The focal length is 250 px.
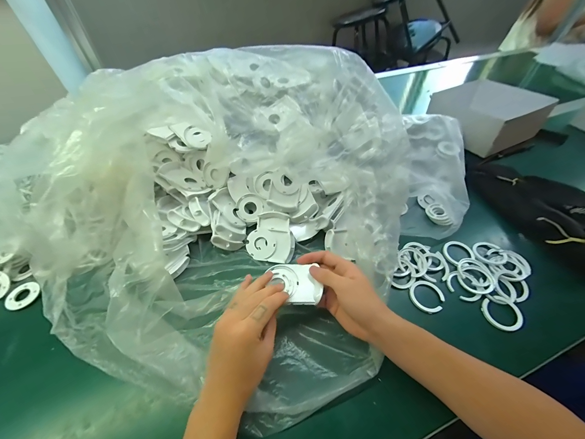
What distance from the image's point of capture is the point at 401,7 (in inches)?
58.01

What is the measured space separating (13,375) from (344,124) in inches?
24.93

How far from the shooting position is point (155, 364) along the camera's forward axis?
30.5 centimetres

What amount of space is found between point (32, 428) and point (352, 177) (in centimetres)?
54.0

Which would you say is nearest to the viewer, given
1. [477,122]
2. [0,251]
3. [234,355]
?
[234,355]

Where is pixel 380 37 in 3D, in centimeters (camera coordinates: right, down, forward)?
(59.8, -124.4, 168.2)

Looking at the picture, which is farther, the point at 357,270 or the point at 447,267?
the point at 447,267

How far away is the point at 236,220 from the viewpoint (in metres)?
0.453

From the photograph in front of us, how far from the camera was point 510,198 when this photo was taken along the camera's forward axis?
50.8 centimetres

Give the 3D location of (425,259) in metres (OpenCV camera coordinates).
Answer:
(0.227, 0.068, 0.422)

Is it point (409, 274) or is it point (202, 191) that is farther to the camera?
point (202, 191)

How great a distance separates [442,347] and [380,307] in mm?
80

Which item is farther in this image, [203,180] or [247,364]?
[203,180]

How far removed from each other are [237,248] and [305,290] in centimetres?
17.0

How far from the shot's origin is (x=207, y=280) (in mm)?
408

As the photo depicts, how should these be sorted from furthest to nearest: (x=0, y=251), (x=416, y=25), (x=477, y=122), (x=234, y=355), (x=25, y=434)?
(x=416, y=25) > (x=477, y=122) > (x=0, y=251) > (x=25, y=434) > (x=234, y=355)

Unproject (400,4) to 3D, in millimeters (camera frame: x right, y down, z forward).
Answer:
(637, -1267, 1451)

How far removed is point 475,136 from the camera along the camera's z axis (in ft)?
2.002

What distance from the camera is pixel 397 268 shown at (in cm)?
42.1

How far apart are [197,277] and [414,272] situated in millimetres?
364

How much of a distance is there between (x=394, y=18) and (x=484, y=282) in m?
1.767

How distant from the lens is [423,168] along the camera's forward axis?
0.581 m

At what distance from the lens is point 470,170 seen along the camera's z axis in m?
0.539
